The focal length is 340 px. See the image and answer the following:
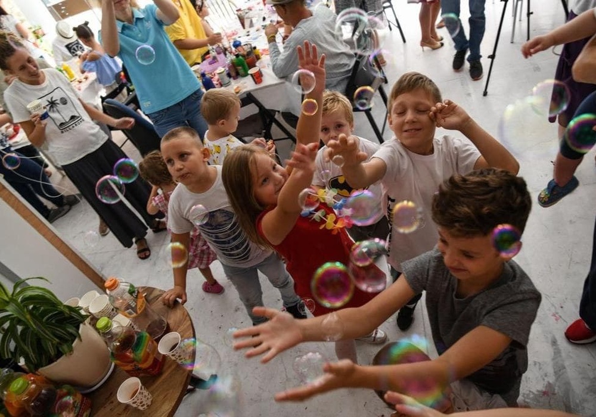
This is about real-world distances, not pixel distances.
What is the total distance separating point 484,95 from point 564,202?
1511 millimetres

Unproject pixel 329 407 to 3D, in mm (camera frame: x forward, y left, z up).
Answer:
(1702, -154, -984)

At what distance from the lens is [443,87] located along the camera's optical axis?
11.9 ft

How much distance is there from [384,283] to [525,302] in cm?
64

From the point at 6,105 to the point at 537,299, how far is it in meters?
3.06

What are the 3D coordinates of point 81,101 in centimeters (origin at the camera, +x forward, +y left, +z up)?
(263, 165, 82)

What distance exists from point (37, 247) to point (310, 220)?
1.90 m

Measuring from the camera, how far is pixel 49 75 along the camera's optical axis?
240 centimetres

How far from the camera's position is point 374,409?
1635 millimetres

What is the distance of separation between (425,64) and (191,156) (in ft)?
11.8

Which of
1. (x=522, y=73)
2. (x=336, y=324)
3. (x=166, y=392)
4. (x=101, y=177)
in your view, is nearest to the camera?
(x=336, y=324)

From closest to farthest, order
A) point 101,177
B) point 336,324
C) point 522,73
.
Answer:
point 336,324
point 101,177
point 522,73

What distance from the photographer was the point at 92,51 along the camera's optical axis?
385 centimetres

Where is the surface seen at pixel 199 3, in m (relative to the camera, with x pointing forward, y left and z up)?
(4.91, 1.40, 2.92)

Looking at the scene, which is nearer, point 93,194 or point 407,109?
point 407,109

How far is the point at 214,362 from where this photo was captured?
207 centimetres

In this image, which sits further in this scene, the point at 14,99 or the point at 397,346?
the point at 14,99

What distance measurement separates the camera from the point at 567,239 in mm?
2047

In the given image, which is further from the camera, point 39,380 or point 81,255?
point 81,255

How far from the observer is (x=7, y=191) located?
83.6 inches

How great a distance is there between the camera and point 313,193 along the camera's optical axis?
4.53 ft

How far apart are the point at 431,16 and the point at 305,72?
3.60 meters

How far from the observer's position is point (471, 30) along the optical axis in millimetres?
3406
